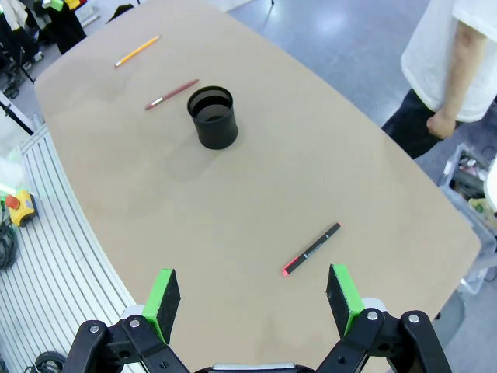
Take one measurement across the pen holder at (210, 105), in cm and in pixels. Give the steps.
True size ≈ 7.1 cm
Opposite edges: (195, 124), (233, 111)
Size in the image = √((233 - 195)² + (124 - 111)²) = 40 px
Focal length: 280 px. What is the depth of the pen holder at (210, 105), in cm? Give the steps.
Depth = focal length · true size / size in the image = 280 · 7.1 / 40 = 49.7 cm
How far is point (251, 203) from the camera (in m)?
0.52
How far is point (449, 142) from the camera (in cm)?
155.9
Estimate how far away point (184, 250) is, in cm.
49.2
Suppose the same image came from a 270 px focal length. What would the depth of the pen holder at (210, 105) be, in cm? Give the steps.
Depth = focal length · true size / size in the image = 270 · 7.1 / 40 = 47.9 cm
